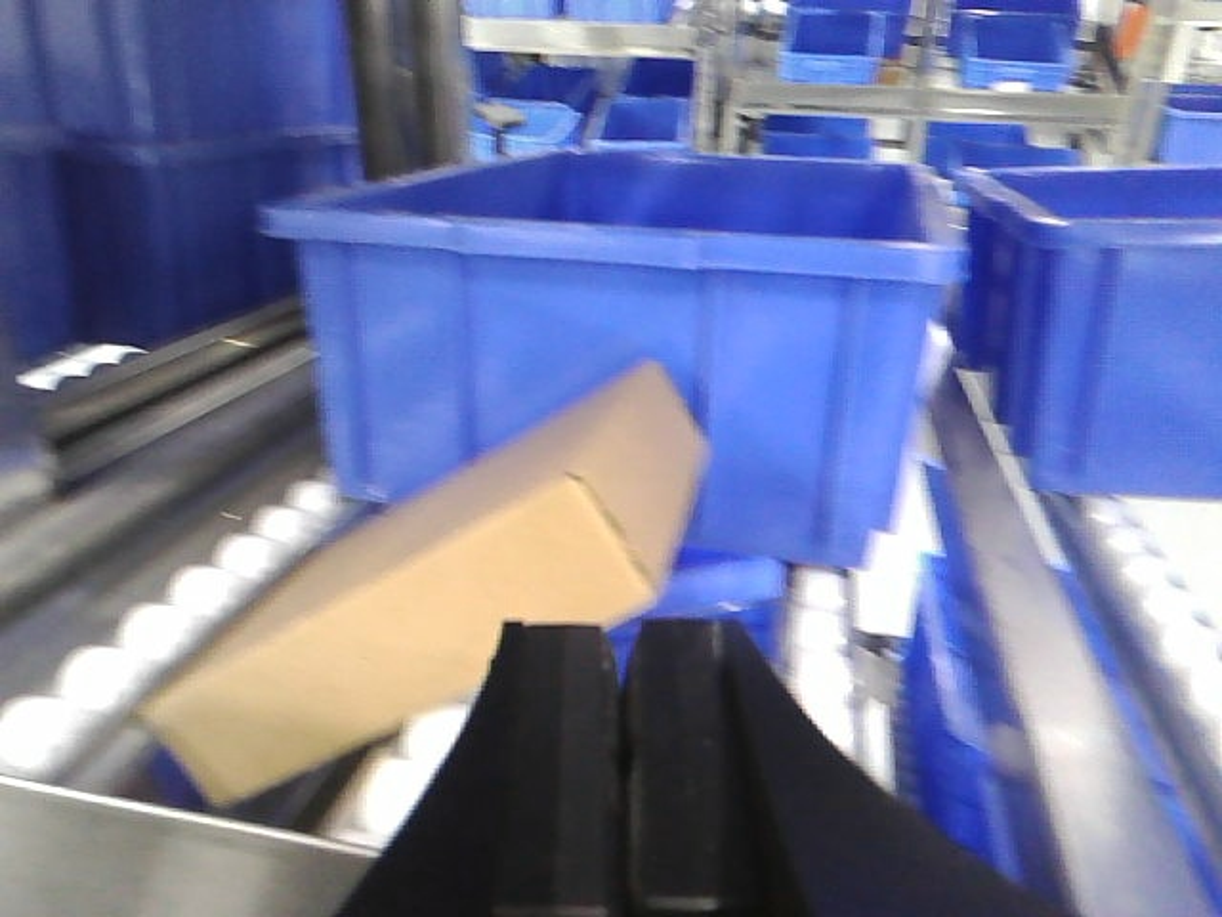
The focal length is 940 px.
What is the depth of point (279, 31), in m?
0.868
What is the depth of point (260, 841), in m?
0.272
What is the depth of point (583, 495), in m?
0.308
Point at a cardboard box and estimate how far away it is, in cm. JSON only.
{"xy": [436, 581], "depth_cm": 32.9}
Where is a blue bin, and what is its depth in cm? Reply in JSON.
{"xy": [631, 314], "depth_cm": 45.3}
